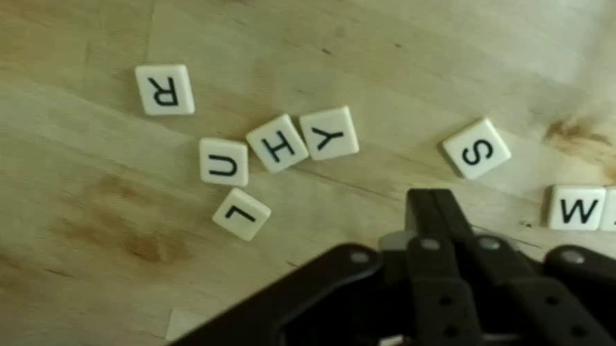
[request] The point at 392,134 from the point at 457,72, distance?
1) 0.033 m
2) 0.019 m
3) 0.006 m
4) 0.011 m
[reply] 1)
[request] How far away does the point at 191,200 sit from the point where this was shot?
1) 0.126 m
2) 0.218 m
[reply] 2)
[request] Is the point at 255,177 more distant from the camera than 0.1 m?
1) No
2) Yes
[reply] 2)
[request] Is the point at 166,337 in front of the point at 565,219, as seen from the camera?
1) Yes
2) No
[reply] 2)
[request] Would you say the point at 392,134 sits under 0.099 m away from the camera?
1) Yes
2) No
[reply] 2)
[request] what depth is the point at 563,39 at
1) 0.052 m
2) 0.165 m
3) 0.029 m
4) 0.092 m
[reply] 2)
